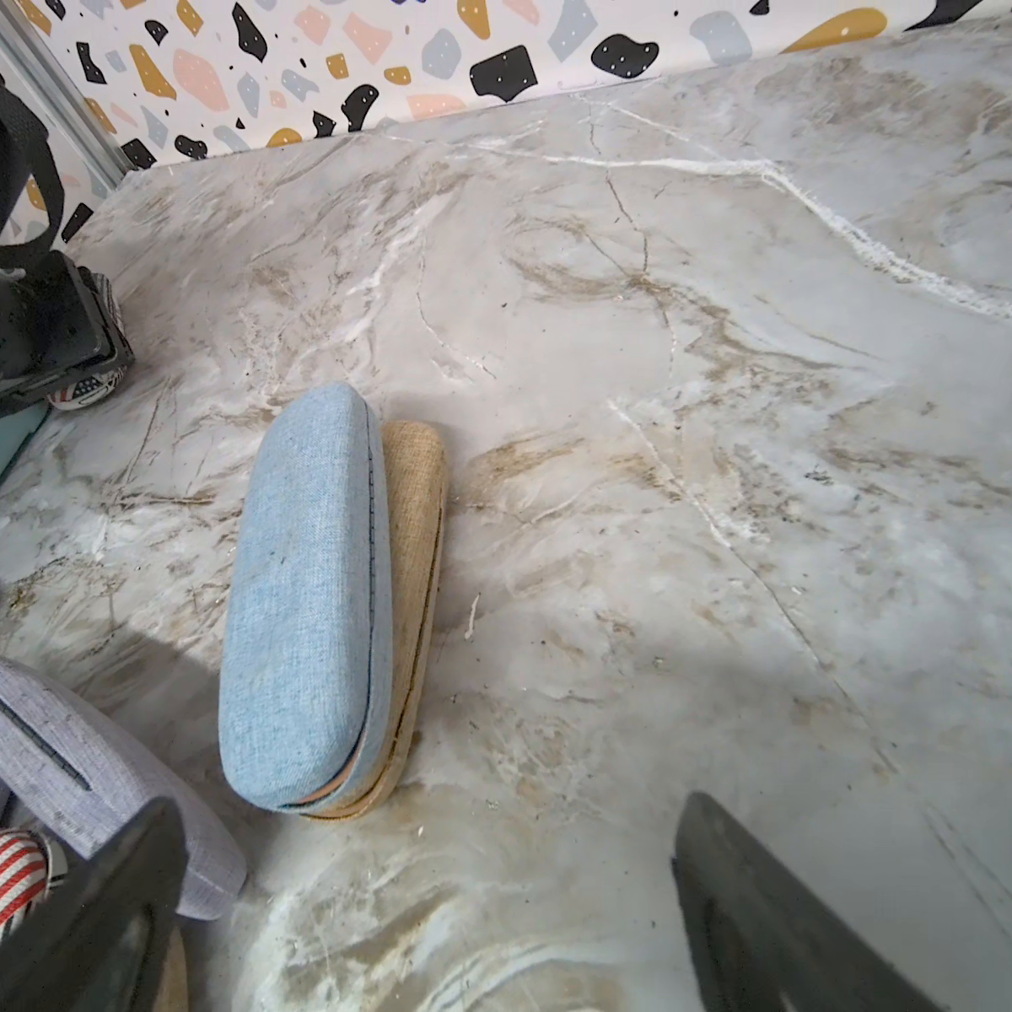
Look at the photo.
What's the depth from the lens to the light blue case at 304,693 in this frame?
171 mm
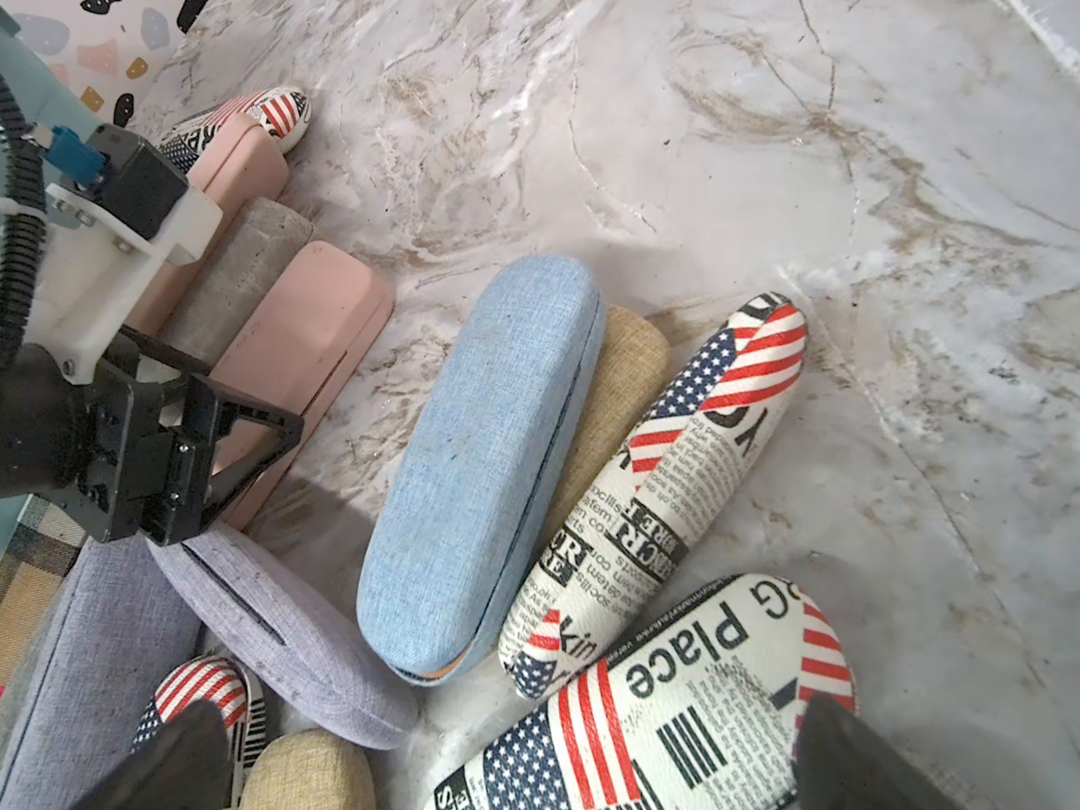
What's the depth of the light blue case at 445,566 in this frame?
198 mm
